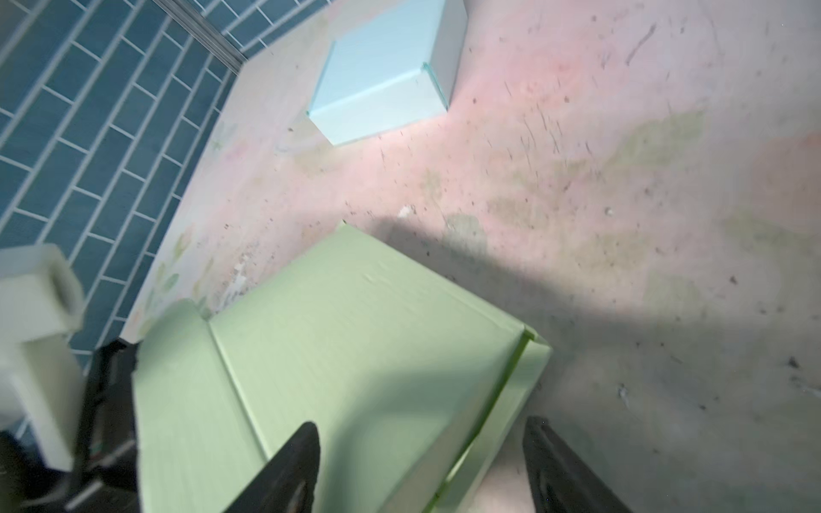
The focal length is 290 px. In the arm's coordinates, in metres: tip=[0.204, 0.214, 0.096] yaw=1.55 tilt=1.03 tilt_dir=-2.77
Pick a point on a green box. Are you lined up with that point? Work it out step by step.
Green box: at (355, 356)
Where the gripper would land if lowered vertically: (432, 432)
Gap right in the picture ≈ -0.039 m
Gap up in the picture ≈ 0.028 m
Picture right, in the arm's axes = (cos(yaw), sin(yaw)) = (cos(1.55), sin(1.55)) = (0.021, 1.000)
Picture up, in the arm's axes = (-sin(yaw), cos(yaw)) = (-1.000, 0.021)
Move = gap right · picture right + gap up · picture up = -0.039 · (0.021, 1.000) + 0.028 · (-1.000, 0.021) = (-0.029, -0.038) m
Goal = tip + move = (0.204, 0.214) + (-0.029, -0.038) = (0.175, 0.176) m
Distance to move = √((-0.029)² + (-0.038)²) = 0.048 m
Lined up (within 0.02 m)? 0.048 ≥ 0.02, so no
